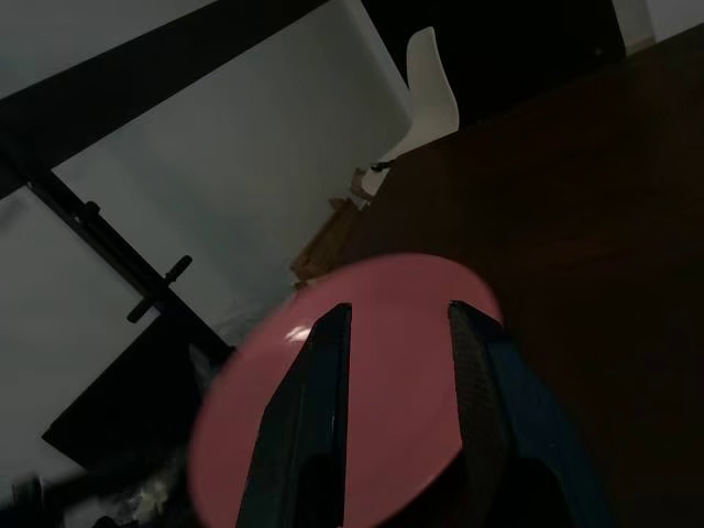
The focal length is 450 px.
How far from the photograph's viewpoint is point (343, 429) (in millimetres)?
73

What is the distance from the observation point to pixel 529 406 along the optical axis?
7.1 centimetres

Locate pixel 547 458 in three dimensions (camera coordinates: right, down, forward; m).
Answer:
(0.028, 0.029, 0.065)

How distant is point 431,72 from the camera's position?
1.364 metres

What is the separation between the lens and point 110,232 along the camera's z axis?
1211 mm

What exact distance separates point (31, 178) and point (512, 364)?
4.429 ft

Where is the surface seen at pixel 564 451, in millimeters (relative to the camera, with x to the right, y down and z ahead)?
(31, 28, 66)

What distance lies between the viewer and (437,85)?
53.79 inches

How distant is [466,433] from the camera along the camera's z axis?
0.084 metres

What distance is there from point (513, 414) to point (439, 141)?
529 mm

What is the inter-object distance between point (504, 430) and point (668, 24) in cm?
146.4

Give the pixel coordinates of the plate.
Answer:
(248, 424)

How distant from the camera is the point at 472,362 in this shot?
3.38 inches

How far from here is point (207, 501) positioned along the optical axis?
22.9cm
